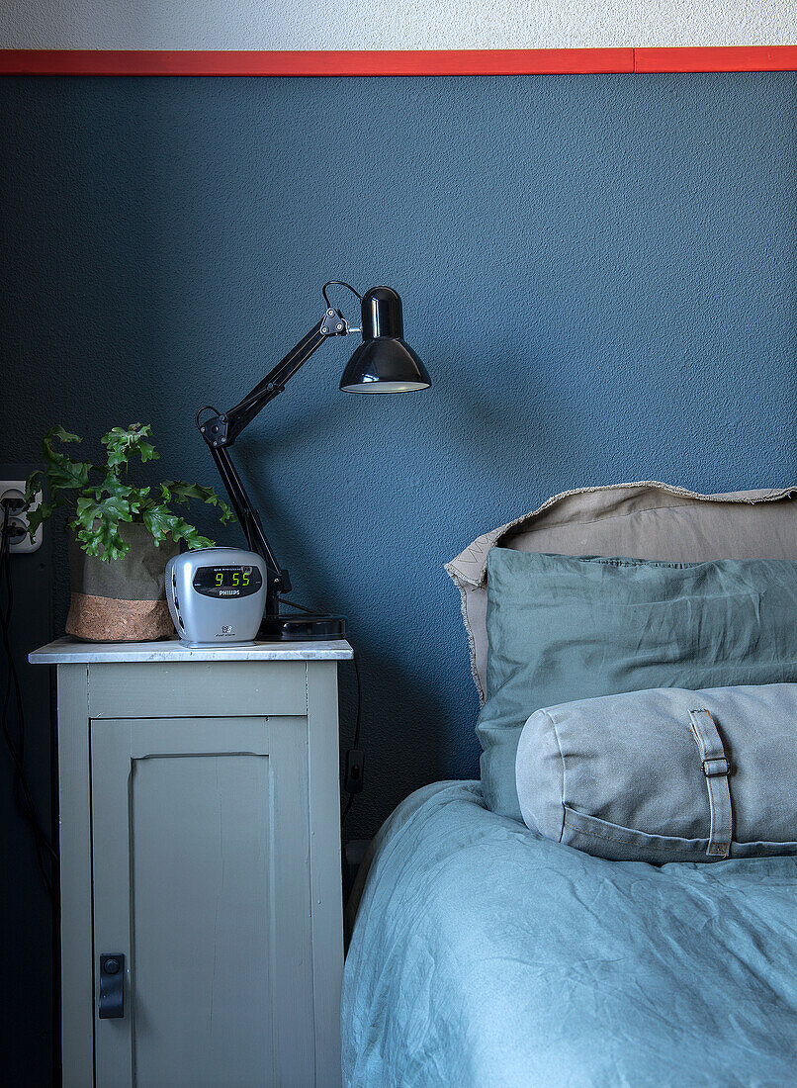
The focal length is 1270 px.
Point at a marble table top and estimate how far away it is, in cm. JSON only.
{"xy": [185, 654], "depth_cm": 146.7}
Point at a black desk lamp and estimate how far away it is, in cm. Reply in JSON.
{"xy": [357, 378], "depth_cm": 159.5}
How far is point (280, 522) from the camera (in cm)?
180.0
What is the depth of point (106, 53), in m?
1.770
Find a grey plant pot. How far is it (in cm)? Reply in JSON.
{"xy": [121, 590], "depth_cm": 156.1}
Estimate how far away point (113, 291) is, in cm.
178.4
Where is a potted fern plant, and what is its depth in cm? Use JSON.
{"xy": [117, 534], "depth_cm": 151.8}
